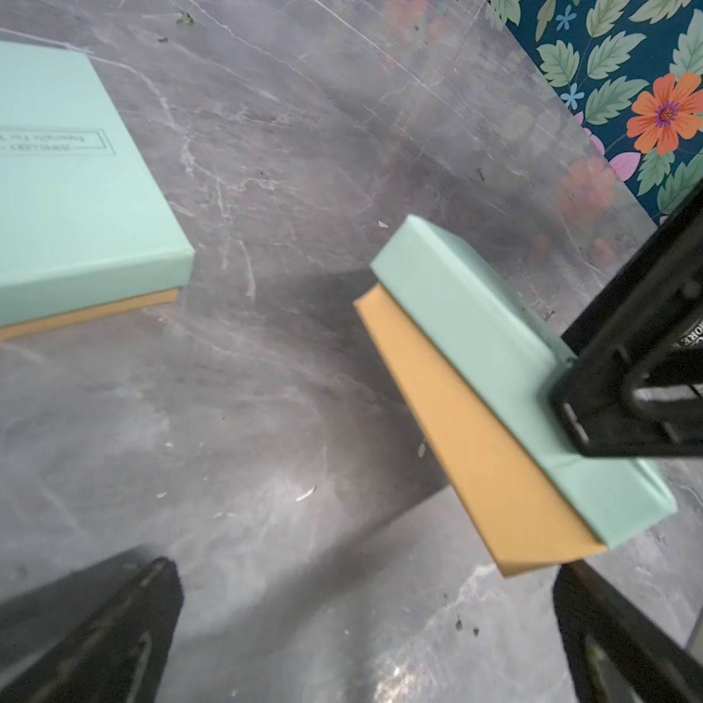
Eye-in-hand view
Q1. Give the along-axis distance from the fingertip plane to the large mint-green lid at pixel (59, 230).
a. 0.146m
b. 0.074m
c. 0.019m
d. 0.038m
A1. d.

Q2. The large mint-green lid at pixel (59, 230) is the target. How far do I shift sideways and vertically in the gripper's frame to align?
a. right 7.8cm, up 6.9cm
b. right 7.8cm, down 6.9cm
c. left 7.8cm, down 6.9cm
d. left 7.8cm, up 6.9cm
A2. d.

